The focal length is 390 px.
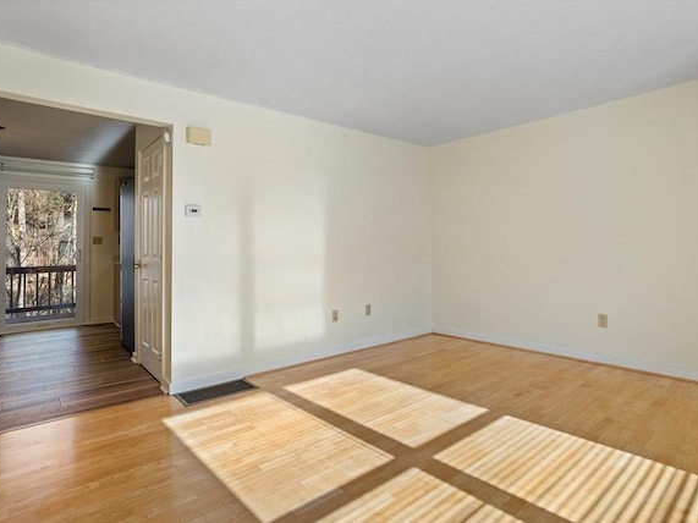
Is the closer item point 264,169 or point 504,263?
point 264,169

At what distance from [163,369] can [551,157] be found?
13.6 feet

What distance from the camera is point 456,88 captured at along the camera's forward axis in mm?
3168

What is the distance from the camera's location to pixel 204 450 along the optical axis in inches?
84.3

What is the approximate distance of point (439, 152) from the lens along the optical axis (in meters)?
5.01

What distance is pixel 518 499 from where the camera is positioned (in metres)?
1.67

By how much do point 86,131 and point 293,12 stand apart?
129 inches

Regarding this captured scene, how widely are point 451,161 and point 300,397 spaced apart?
3.43 meters

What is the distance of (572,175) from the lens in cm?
382

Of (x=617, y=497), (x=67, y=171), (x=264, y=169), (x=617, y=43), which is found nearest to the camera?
(x=617, y=497)

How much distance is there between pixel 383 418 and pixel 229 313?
5.24 ft

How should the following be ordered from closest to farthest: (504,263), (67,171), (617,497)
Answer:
(617,497) < (504,263) < (67,171)

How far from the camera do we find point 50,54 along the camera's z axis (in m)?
2.50

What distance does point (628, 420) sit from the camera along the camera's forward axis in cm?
243

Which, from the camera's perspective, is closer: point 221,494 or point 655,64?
point 221,494

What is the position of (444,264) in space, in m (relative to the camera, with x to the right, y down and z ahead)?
(1.23, 0.04, 4.99)

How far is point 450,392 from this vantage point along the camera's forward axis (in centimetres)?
296

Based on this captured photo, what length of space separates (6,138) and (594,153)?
20.7ft

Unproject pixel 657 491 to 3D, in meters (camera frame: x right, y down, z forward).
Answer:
(1.37, 1.02, 1.71)

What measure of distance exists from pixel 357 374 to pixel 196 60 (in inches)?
107

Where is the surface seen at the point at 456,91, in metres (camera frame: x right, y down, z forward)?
(0.89, -1.41, 3.22)

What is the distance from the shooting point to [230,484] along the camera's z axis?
71.8 inches

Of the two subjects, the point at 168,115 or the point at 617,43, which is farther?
the point at 168,115
